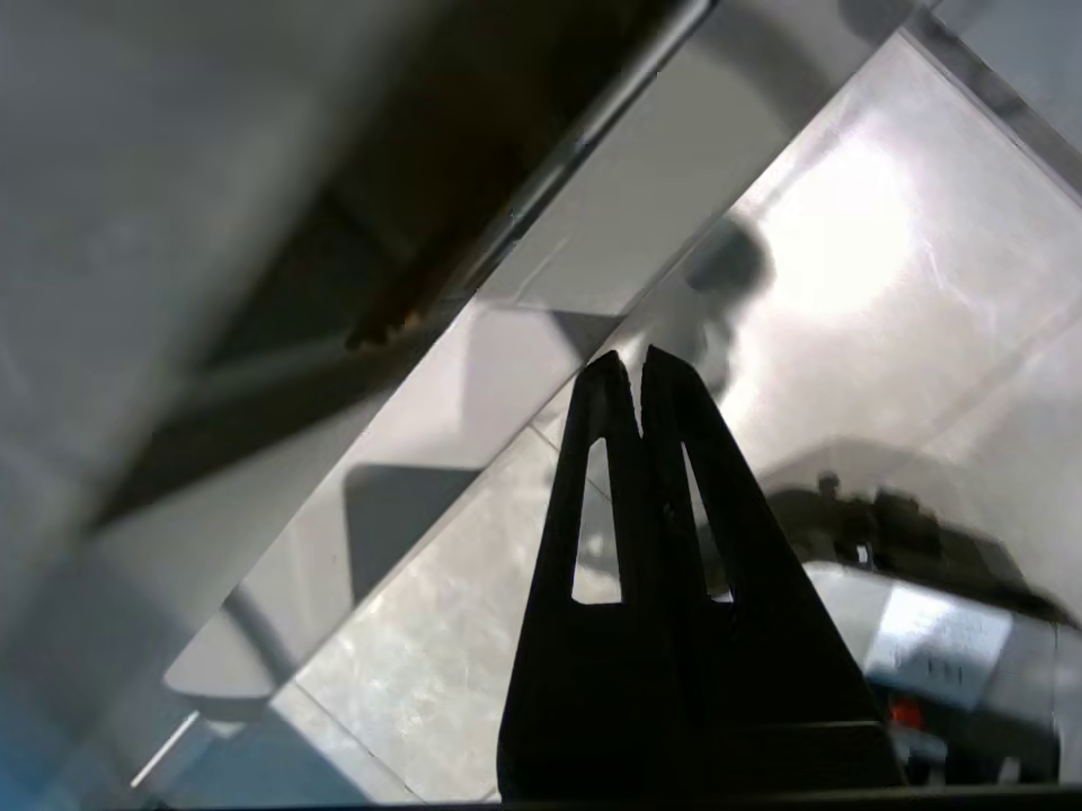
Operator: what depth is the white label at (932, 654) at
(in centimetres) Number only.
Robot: 65.9
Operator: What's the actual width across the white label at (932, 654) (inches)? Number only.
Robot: 4.2
